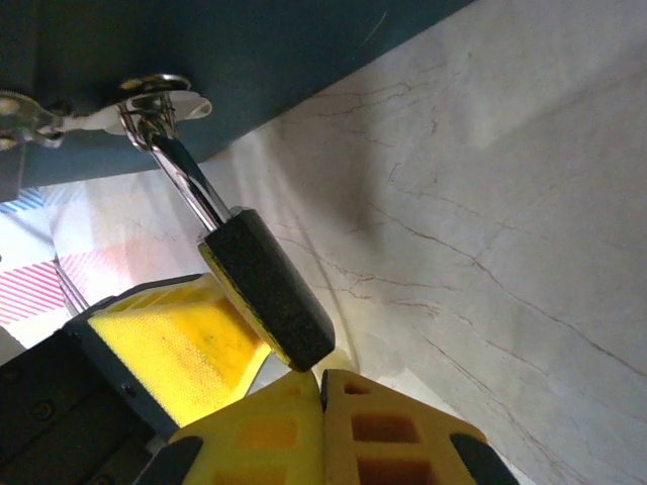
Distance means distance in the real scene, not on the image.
Distance, point (x=537, y=318) to point (x=229, y=231)? Reply in plain English.
I get 58 millimeters.
210 millimeters: is point (x=455, y=345) farther than that from the camera?
nope
What is the depth value of point (x=168, y=352)? Reply in plain English.
Maybe 110 millimeters.
Would point (x=537, y=318) be more than 90 millimeters from the camera in this shot?
nope
From the camera, how far is point (x=328, y=121)? Reply in plain English.
97 millimeters from the camera.
